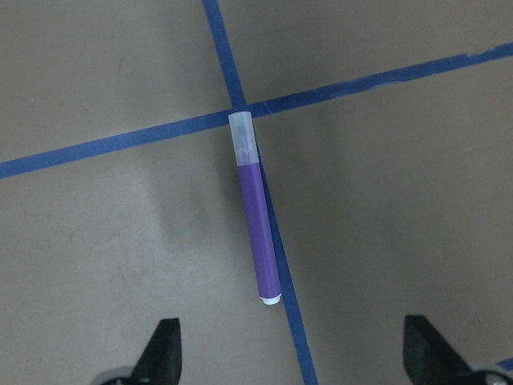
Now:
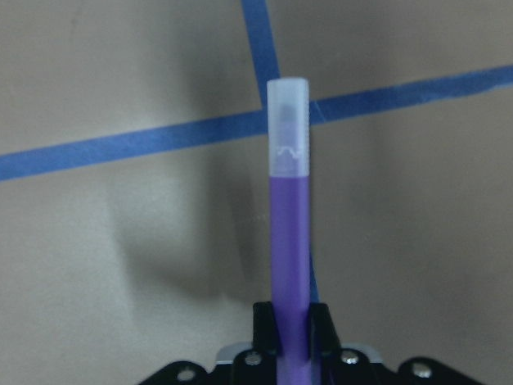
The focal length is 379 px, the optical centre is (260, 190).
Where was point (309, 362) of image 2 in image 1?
on the gripper
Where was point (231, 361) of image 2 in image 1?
on the gripper
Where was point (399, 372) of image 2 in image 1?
on the gripper
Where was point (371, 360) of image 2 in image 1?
on the gripper
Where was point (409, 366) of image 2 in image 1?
on the gripper
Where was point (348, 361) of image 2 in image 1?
on the gripper
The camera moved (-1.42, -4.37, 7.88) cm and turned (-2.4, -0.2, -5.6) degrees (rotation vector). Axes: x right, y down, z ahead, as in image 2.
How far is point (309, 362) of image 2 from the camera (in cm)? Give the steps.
Same point in image 1: it moves with the camera, so can't triangulate
Estimated depth: about 11.2 cm
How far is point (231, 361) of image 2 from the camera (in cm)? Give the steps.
Same point in image 1: it moves with the camera, so can't triangulate
Estimated depth: about 11.5 cm
